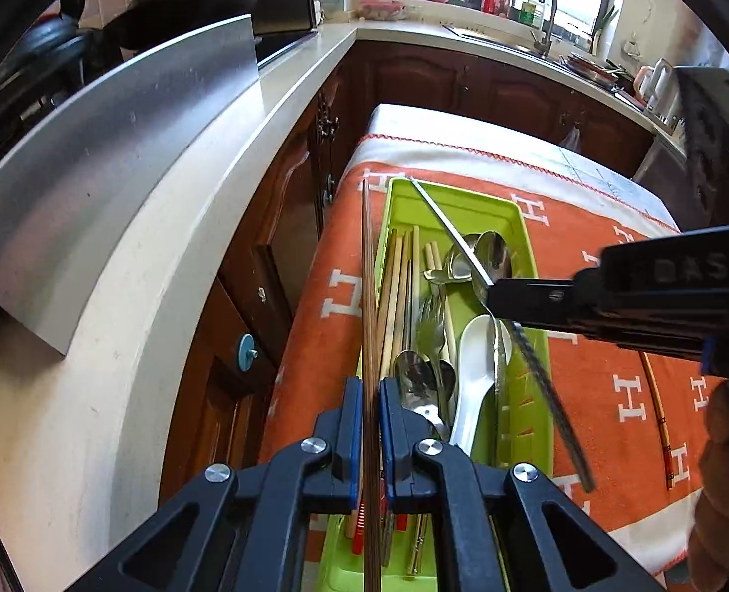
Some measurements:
### point (278, 439) or point (155, 475) nearer to camera
a. point (278, 439)
b. point (155, 475)
b. point (155, 475)

### Let me know the depth of point (200, 350).
a. 4.1 in
b. 7.5 in
c. 13.8 in
d. 2.2 in
b. 7.5 in

### Range to point (295, 278)?
a. 17.2 in
b. 9.4 in
a. 17.2 in

### How much distance lies between point (347, 353) and point (278, 439), point to point?
a. 4.3 in
b. 2.0 in
c. 2.9 in
d. 6.3 in
c. 2.9 in

### depth from camera for point (476, 343)
a. 8.0 in
b. 2.7 in
c. 4.6 in
d. 1.6 in
a. 8.0 in

### How much extra distance from the camera does point (350, 52) have compared with point (347, 353)?
a. 11.4 in
b. 27.8 in
c. 17.8 in
c. 17.8 in

